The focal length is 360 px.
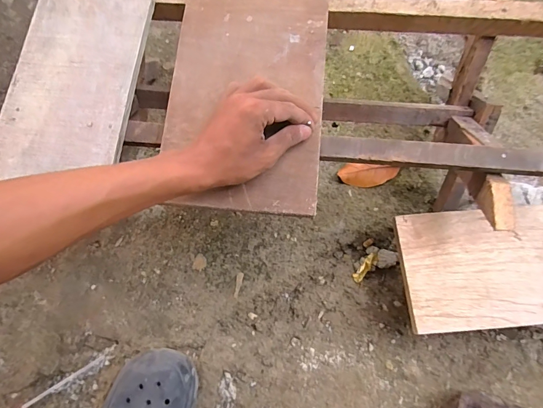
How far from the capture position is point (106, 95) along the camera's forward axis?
0.410 metres

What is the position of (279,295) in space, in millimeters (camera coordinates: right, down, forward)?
(12, 143, 567)

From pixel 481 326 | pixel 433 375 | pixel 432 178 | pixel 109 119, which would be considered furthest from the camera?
pixel 432 178

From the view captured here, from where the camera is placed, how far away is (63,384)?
527 mm

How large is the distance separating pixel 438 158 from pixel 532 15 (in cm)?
22.8

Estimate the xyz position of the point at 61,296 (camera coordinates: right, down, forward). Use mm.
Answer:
(-324, 142, 548)

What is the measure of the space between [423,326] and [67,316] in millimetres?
504

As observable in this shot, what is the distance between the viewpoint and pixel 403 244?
479 millimetres

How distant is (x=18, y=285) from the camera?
551 millimetres

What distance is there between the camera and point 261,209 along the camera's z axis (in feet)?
1.232

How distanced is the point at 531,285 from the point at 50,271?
0.684 meters

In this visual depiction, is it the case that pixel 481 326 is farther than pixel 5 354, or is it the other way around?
pixel 5 354

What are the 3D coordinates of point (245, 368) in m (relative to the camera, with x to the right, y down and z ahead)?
(-0.039, 0.242, 0.534)

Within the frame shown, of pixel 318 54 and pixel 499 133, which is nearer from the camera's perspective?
pixel 318 54

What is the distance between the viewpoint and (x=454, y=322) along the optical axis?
453 millimetres

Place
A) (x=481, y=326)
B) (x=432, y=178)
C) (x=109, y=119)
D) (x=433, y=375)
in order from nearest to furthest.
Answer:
1. (x=109, y=119)
2. (x=481, y=326)
3. (x=433, y=375)
4. (x=432, y=178)

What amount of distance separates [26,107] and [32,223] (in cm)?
23.5

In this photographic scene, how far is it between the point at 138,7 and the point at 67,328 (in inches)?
18.26

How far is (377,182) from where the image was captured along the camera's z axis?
0.580 metres

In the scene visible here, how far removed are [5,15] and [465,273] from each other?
934 millimetres

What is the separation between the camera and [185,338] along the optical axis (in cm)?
53.7

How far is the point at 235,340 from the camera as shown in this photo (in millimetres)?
538

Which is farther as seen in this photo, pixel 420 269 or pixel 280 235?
pixel 280 235
